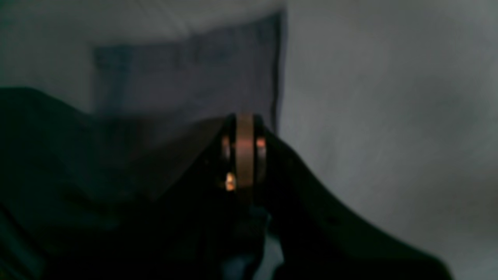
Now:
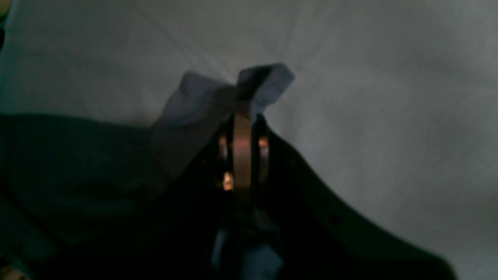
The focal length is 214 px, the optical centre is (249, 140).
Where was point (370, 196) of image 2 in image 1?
[343, 176]
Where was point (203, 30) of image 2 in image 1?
out of view
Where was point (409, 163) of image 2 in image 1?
[388, 138]
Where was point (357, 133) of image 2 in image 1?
[331, 102]
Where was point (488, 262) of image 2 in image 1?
[474, 255]
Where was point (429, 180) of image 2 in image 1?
[410, 157]
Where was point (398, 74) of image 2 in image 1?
[380, 33]
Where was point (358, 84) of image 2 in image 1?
[335, 45]
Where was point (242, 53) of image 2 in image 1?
[207, 10]
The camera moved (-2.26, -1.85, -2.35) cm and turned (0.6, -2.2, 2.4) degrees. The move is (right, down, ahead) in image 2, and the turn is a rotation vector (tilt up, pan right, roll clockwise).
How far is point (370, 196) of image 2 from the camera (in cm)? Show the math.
Same point in image 1: (343, 176)
Lens distortion: small
With the camera's turn undone = (343, 176) rotated by (-0.6, 2.2, -2.4) degrees = (355, 175)
Disparity in y = 175 - 196 = -21 px
Pixels from centre = 175 - 140 = 35 px
Depth = (focal length × move down - pixels from centre × move ahead) / disparity = (214 × (-1.85) - 35 × (-2.35)) / (-21) = (-395.9 - (-82.25)) / (-21) = -313.65 / (-21) = 14.9 cm
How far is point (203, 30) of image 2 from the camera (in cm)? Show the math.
Same point in image 1: out of view, so can't triangulate
Depth by eye ≈ 19.3 cm
